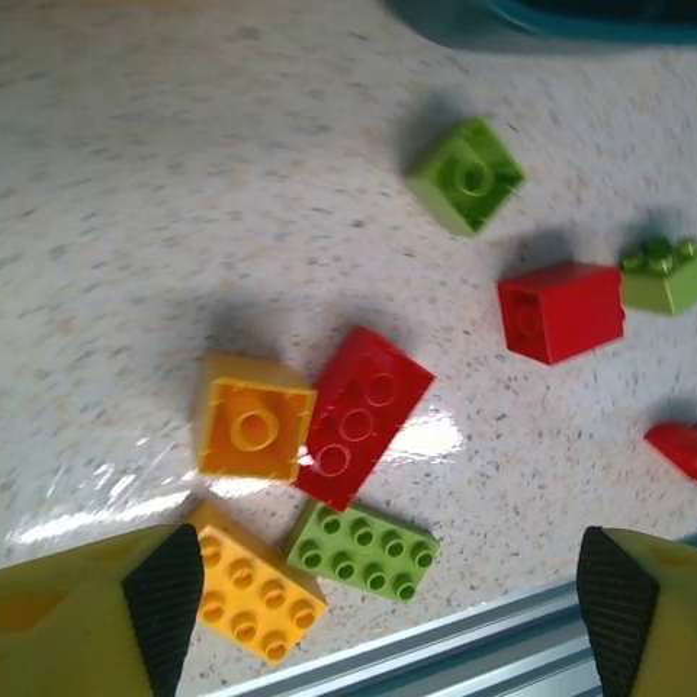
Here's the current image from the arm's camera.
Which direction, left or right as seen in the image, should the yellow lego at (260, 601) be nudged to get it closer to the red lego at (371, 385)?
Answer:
right
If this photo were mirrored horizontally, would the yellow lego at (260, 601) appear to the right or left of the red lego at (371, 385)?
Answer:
right
